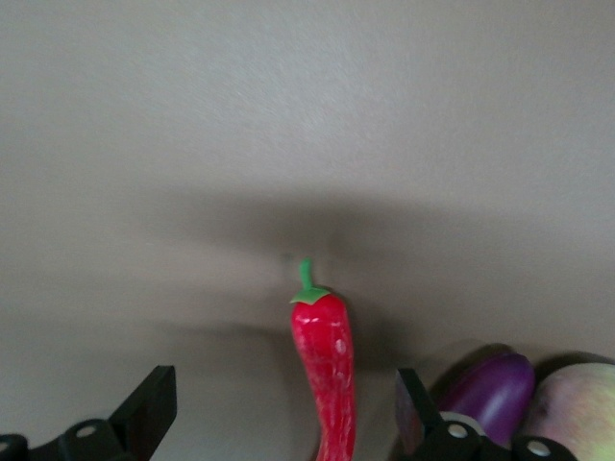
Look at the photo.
Measured from the gripper fingertips, where does the peach sit? Use inches and the camera axes x right, y down, z forward, and give x, y, z.
Answer: (5.6, 1.0, 0.8)
Could you estimate how far the eggplant is from the gripper's fingertips in each direction? Please give signed x, y, z in inches, where the axes are x right, y down, z forward.
Answer: (4.3, 0.9, 1.5)
The chili's position minus the fingertip position, in camera axes x right, y down, z forward, units of inches: what is it?
Answer: (0.7, 0.5, 1.7)
